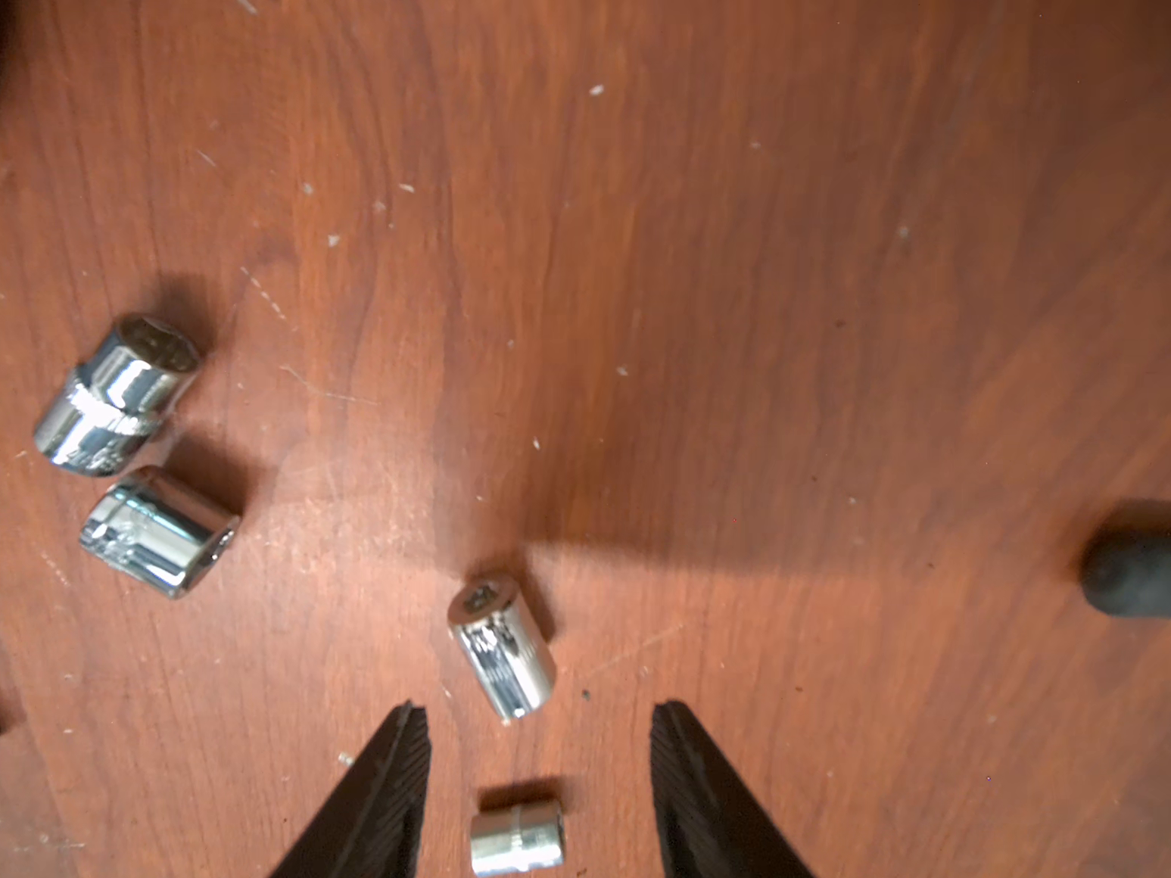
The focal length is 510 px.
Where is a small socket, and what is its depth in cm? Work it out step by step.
Location: (517, 836)
Edge pixels: (469, 848), (563, 831)
Span in the image = √((563 - 469)² + (848 - 831)²) = 96 px
Physical span ≈ 2.6 cm
Distance from the camera = focal length · physical span / span in the image = 510 · 2.6 / 96 = 13.8 cm
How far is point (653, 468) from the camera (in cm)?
11.3
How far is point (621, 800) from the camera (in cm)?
14.6
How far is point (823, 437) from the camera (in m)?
0.111
